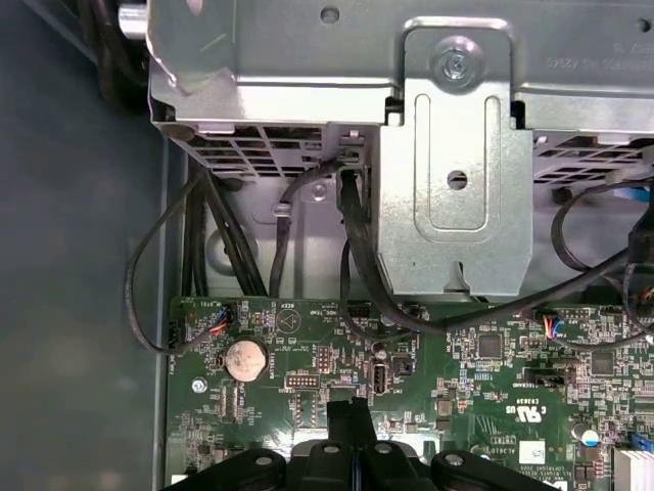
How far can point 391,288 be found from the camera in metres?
0.125

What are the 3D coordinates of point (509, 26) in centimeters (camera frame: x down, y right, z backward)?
(-7.1, 5.8, -12.7)

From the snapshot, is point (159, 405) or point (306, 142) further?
point (159, 405)

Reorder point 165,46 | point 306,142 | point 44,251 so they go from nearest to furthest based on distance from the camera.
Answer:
point 165,46 → point 44,251 → point 306,142

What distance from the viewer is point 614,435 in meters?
0.204

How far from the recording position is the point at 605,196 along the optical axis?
0.730 ft

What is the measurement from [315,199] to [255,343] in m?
0.081

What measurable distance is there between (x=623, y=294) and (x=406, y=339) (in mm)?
109

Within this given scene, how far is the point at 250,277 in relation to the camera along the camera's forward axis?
0.709 ft

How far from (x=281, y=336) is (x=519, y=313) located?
0.121 m

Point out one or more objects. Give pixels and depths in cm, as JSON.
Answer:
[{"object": "metal drive cage", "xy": [455, 153], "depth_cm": 12.6}, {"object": "round coin battery", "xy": [246, 360], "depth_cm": 19.8}]

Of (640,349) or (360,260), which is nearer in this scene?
(360,260)

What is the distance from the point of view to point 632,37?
0.126 m

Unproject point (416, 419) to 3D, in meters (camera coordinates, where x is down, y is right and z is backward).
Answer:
(0.086, 0.046, -0.203)

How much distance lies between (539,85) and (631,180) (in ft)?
0.332

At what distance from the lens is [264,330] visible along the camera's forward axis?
20.5 centimetres

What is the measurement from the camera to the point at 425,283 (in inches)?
4.90

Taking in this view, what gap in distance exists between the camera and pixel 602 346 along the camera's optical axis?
20.3cm
